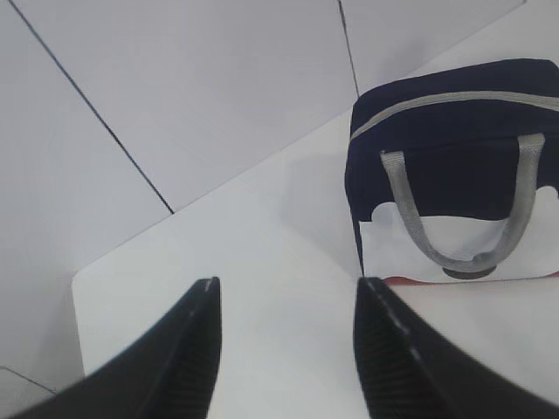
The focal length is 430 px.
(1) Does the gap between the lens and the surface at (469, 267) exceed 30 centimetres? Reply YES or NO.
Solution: YES
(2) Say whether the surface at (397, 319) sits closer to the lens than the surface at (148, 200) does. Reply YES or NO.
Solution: YES
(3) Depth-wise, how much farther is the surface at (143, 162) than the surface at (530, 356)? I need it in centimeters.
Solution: 21.0 centimetres
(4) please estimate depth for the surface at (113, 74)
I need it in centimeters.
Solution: 55.5 centimetres
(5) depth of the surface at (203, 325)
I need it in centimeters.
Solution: 9.8 centimetres
